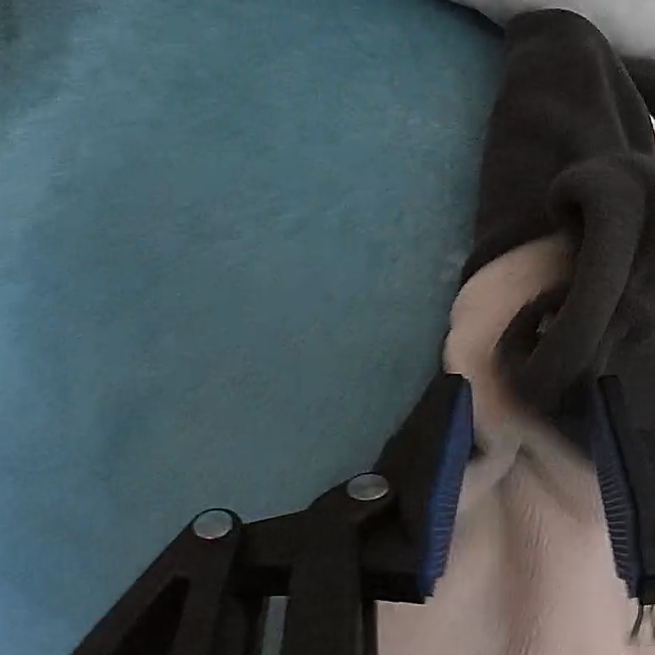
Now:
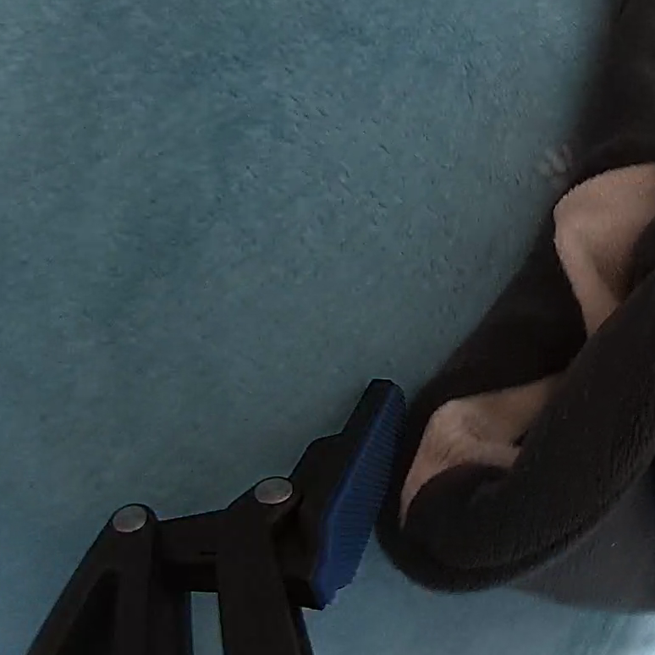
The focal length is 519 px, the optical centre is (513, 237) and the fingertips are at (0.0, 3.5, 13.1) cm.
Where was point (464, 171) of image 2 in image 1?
[355, 310]
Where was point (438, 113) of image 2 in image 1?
[320, 269]
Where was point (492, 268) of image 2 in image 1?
[403, 384]
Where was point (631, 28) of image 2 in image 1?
[499, 112]
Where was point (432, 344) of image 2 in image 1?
[352, 458]
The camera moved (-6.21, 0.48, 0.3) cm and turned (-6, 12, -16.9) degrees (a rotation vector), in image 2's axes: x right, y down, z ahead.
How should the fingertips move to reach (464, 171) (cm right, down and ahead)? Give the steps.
Same point in image 1: (355, 310)
Lens distortion: small
Corrected for the turn = (355, 310) rotated by (6, -12, 16.9) degrees = (221, 190)
Shift in x = 221 - 464 = -243 px
Pixels from centre = 221 - 513 = -292 px
Depth = (focal length * move right - pixels from centre * move ahead) / shift = (519 * (-6.21) - (-292) * 0.3) / (-243) = (-3222.99 - (-87.6)) / (-243) = -3135.39 / (-243) = 12.9 cm
Right of the camera = (x - centre x) * depth / focal length = (464 - 513) * 12.9 / 519 = -1.2 cm
Down from the camera = (y - centre y) * depth / focal length = (171 - 237) * 12.9 / 519 = -1.6 cm
Offset = (right, down, depth) - fingertips = (-1.2, -1.6, 12.9) - (0.0, 3.5, 13.1) = (-1.2, -5.1, -0.2) cm
Between the fingers? no
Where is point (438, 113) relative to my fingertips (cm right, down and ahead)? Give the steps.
Same point in image 1: (320, 269)
Lens distortion: small
Corrected for the turn = (320, 269) rotated by (6, -12, 16.9) degrees = (191, 134)
Shift in x = 191 - 438 = -247 px
Pixels from centre = 191 - 513 = -322 px
Depth = (focal length * move right - pixels from centre * move ahead) / shift = (519 * (-6.21) - (-322) * 0.3) / (-247) = (-3222.99 - (-96.6)) / (-247) = -3126.39 / (-247) = 12.7 cm
Right of the camera = (x - centre x) * depth / focal length = (438 - 513) * 12.7 / 519 = -1.8 cm
Down from the camera = (y - centre y) * depth / focal length = (113 - 237) * 12.7 / 519 = -3.0 cm
Offset = (right, down, depth) - fingertips = (-1.8, -3.0, 12.7) - (0.0, 3.5, 13.1) = (-1.8, -6.5, -0.4) cm
Between the fingers? no
